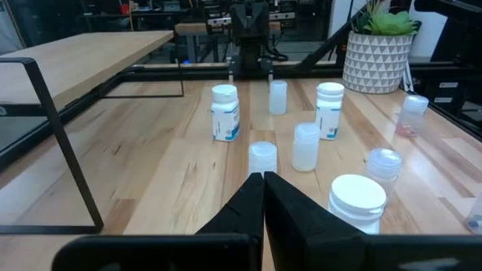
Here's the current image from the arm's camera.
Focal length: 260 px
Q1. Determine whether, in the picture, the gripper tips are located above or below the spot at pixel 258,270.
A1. Above.

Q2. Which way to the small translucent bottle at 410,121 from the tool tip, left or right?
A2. Right!

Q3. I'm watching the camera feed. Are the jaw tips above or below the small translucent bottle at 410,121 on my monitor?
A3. Below.

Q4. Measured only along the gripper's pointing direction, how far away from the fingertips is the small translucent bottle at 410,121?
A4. Approx. 30.3 cm.

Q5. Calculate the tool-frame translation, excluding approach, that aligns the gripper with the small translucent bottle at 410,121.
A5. Right: 26.6 cm / down: 5.9 cm.

